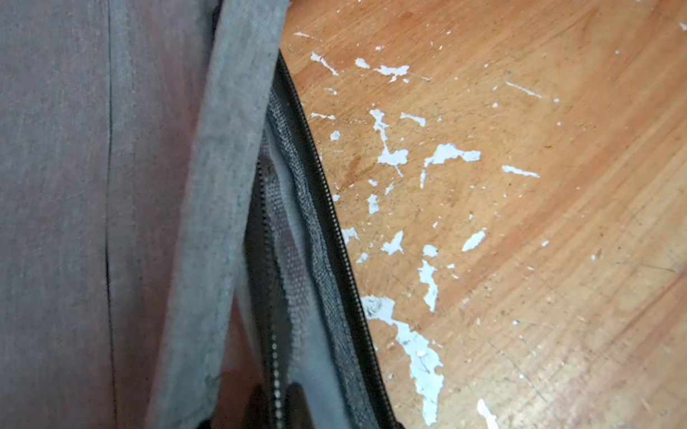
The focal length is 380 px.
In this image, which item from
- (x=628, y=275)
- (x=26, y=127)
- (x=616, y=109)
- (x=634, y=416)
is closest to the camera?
(x=26, y=127)

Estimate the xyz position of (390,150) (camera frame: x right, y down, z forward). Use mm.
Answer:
(24, -35, 222)

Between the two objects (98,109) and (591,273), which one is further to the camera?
(591,273)

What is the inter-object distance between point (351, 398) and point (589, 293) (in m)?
0.132

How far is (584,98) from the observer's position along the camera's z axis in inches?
9.78

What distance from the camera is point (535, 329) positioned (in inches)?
7.98

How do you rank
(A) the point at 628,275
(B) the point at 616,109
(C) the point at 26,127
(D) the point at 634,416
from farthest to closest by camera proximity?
(B) the point at 616,109 > (A) the point at 628,275 > (D) the point at 634,416 > (C) the point at 26,127

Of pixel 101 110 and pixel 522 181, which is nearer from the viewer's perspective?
pixel 101 110

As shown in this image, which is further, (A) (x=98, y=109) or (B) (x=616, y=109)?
(B) (x=616, y=109)

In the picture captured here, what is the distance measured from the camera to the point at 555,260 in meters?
0.215

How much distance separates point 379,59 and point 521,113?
8.7 centimetres

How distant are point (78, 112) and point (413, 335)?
195 millimetres

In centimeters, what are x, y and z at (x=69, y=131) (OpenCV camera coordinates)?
(-13.4, -3.8, 16.2)

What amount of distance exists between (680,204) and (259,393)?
0.244 m

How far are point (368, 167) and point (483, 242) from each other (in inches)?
2.70

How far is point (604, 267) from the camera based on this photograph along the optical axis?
8.57 inches

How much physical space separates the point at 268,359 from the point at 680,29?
0.320 m

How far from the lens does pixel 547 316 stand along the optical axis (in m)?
0.206

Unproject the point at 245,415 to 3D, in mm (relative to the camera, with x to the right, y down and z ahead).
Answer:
(-22, 42, 84)

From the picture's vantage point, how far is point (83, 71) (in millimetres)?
176

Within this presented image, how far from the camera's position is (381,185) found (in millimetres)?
215

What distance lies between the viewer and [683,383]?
20.5 cm

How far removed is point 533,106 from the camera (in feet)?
0.797
